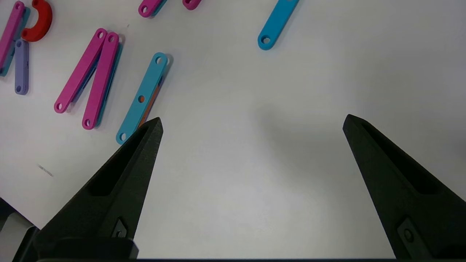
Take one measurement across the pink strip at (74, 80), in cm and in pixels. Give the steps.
Actual size ≈ 12.9 cm
Edges: (57, 112), (104, 30)
Size in the image = √((104 − 57)² + (112 − 30)²) = 95 px
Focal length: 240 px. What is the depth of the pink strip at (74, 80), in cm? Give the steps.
Distance = focal length × actual size ÷ size in the image = 240 × 12.9 ÷ 95 = 32.6 cm
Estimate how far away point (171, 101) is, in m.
0.281
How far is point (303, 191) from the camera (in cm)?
22.7
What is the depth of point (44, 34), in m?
0.356
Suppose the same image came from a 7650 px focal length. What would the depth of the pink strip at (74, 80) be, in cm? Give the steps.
Distance = focal length × actual size ÷ size in the image = 7650 × 12.9 ÷ 95 = 1038.8 cm
